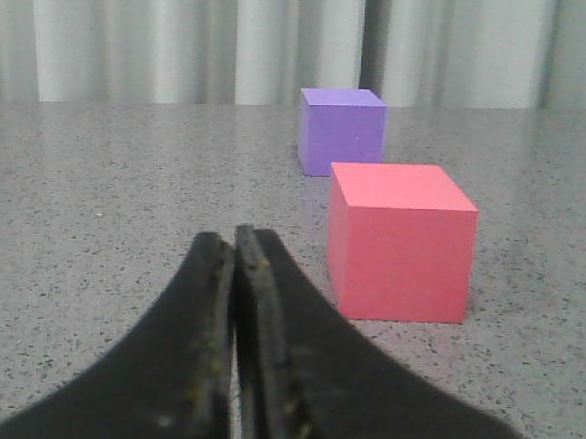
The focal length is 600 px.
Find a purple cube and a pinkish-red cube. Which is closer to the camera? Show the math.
Purple cube: pixel (343, 120), depth ~ 47.4 cm
Pinkish-red cube: pixel (399, 219), depth ~ 28.2 cm
Compare the depths: 28.2 < 47.4
Answer: pinkish-red cube
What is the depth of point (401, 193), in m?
0.297
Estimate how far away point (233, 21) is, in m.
0.708
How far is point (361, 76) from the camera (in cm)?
73.7
